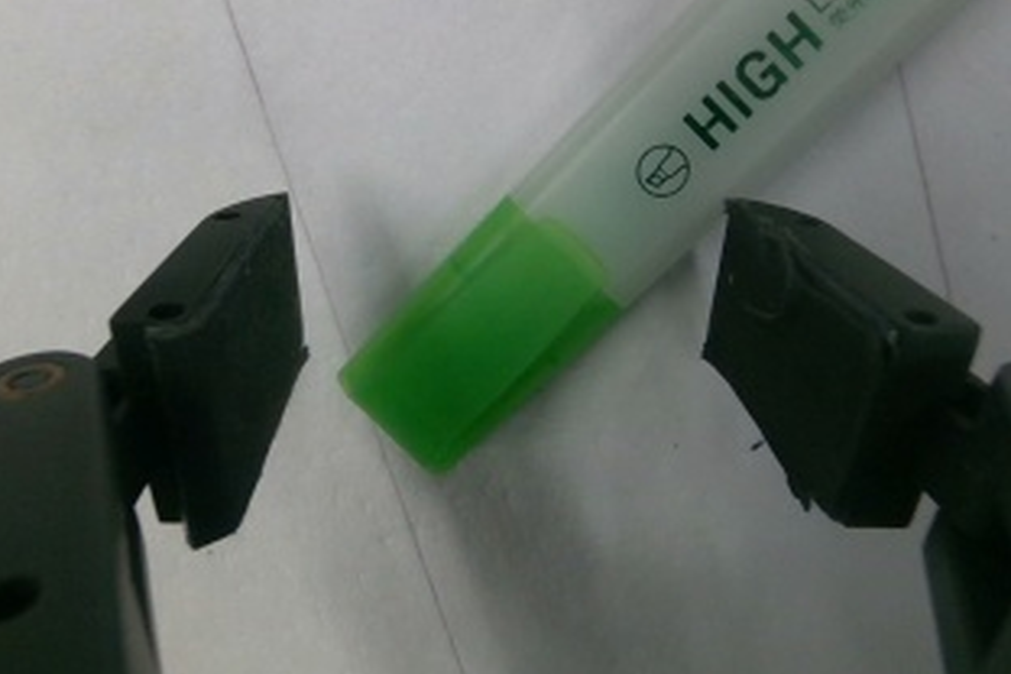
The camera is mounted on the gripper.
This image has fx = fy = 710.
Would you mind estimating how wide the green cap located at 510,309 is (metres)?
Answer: 0.023 metres
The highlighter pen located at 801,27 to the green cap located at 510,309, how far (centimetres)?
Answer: 5.2 centimetres
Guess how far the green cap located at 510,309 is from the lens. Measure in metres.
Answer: 0.102 metres
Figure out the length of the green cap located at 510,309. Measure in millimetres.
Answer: 41 millimetres
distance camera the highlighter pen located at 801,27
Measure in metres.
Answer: 0.088 metres
